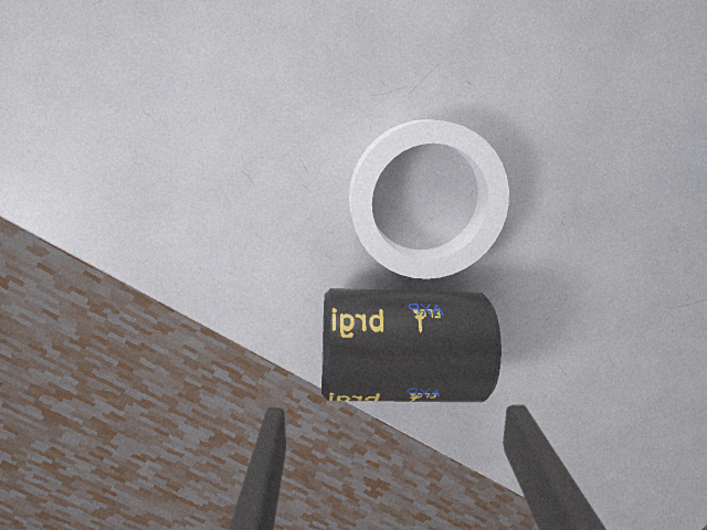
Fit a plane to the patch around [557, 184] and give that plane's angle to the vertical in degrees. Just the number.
90
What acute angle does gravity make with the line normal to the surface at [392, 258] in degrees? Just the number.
0
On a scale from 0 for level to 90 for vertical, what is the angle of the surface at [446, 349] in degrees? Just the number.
23
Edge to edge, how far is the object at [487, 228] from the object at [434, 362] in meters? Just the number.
0.008
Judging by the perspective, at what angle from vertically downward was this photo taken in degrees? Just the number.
18
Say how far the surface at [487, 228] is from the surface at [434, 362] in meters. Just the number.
0.097
